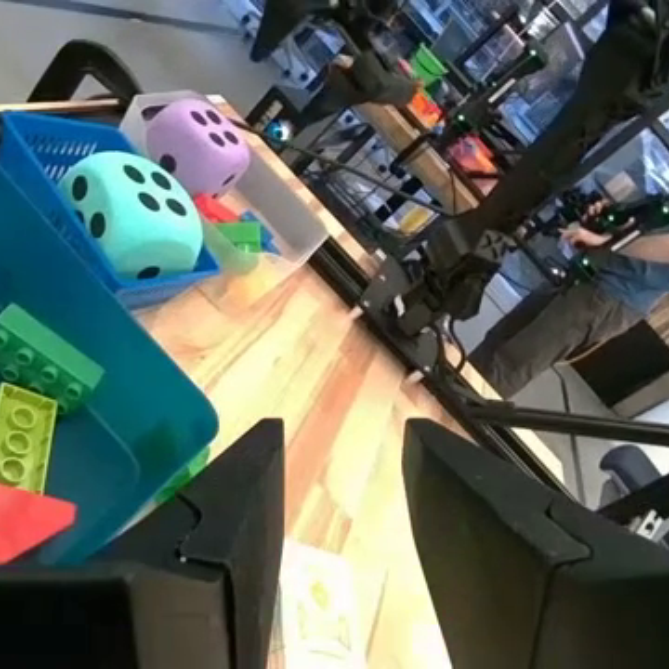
Question: If this photo were placed immediately to the left of another photo, would the blue basket seen at (47,142) be closer to the join than to this photo's outer edge?
Answer: No

Question: If the robot kept only the right half of the image, would the part of the blue basket seen at (47,142) still be visible?
Answer: No

